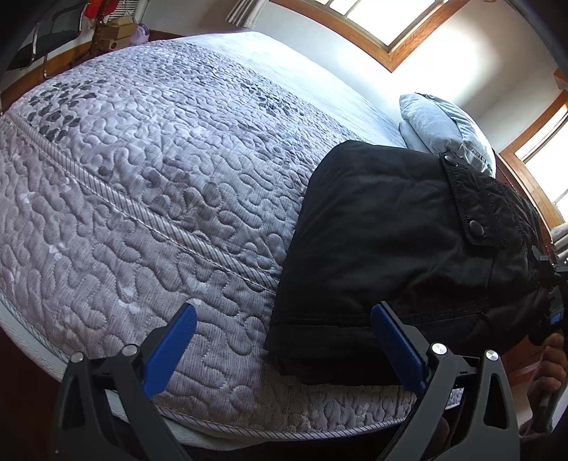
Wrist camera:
Q1. Is the quilted bed near <141, 177> at a shallower depth than the point at <334, 73>? Format: JSON
A1. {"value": true}

Q2. Is the grey pillow near <447, 131> at a shallower depth than the point at <119, 113>? Format: JSON
A2. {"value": false}

Q3. Is the point at <422, 133> at a shallower depth than the point at <388, 266>? Format: JSON
A3. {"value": false}

Q4. Is the point at <265, 127> at a shallower depth than the point at <143, 210>? Format: JSON
A4. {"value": false}

